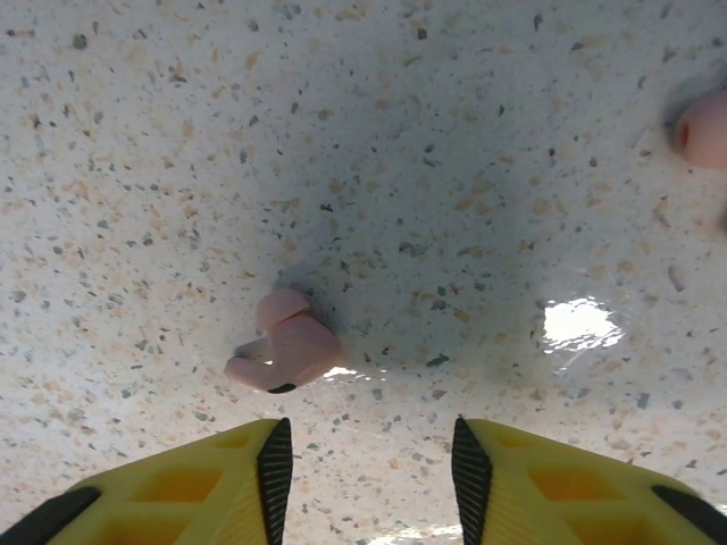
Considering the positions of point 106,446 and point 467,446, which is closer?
point 467,446

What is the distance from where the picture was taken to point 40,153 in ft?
0.36

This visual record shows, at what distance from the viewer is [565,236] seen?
95 millimetres

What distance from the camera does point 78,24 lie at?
9.8 centimetres

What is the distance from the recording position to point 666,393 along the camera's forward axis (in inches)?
3.95

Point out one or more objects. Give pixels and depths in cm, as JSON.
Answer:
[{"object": "pink earbud", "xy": [284, 348], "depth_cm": 10.2}]

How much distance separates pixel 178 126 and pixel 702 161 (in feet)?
0.35

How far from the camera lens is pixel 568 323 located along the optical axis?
100mm

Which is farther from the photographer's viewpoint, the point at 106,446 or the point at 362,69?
the point at 106,446

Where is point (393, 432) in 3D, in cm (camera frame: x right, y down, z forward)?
(0.7, 4.0, 11.5)

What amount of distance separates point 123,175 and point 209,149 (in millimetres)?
24

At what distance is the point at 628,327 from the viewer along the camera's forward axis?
0.10 m

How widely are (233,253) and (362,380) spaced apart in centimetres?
4.5

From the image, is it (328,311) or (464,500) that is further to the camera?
(328,311)

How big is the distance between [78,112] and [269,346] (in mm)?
72

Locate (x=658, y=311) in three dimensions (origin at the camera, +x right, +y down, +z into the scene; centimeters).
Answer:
(6.4, 0.8, 9.6)

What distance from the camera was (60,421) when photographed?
5.26 inches

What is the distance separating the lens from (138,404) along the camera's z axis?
127 millimetres
